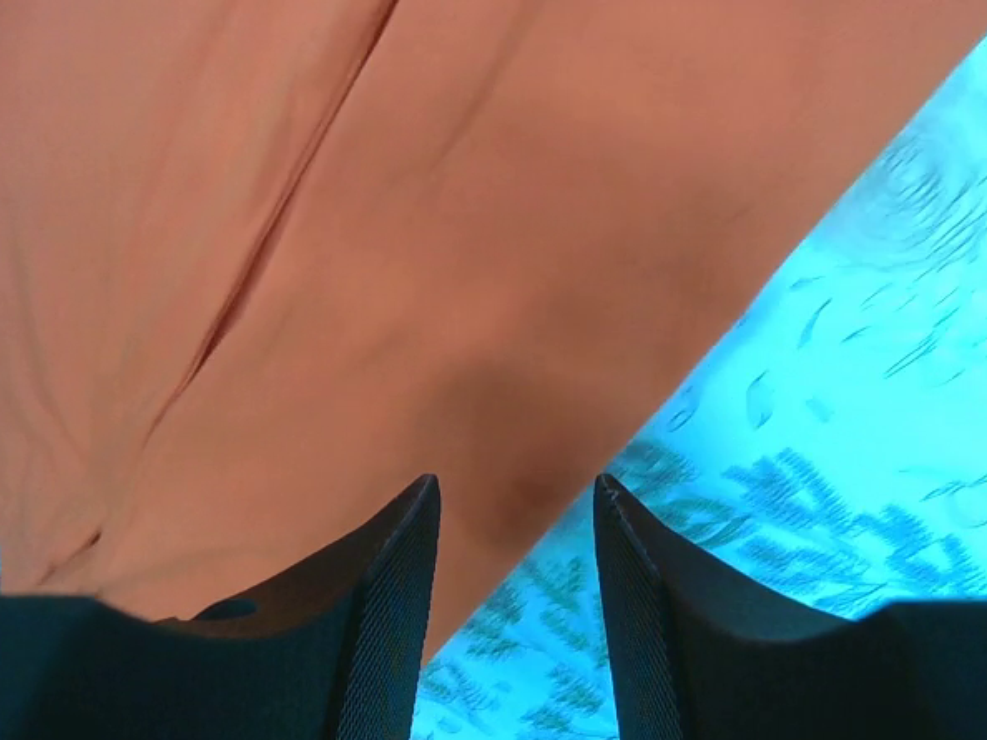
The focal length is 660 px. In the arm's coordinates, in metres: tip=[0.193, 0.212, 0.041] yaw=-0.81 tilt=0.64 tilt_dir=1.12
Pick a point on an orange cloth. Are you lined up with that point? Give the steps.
Orange cloth: at (326, 250)
Spot straight below the gripper: (542, 451)
Error right in the picture ≈ -0.057 m
Error up in the picture ≈ 0.052 m
Picture right, in the arm's axes = (cos(yaw), sin(yaw)) = (cos(-0.81), sin(-0.81)) = (0.689, -0.724)
Picture up, in the arm's axes = (-sin(yaw), cos(yaw)) = (0.724, 0.689)
Move = error right × picture right + error up × picture up = -0.057 × (0.689, -0.724) + 0.052 × (0.724, 0.689) = (-0.002, 0.077) m
Target = tip + move = (0.193, 0.212) + (-0.002, 0.077) = (0.191, 0.289) m
Length of the move = √((-0.002)² + 0.077²) = 0.077 m
Lined up (within 0.02 m)? 0.077 ≥ 0.02, so no
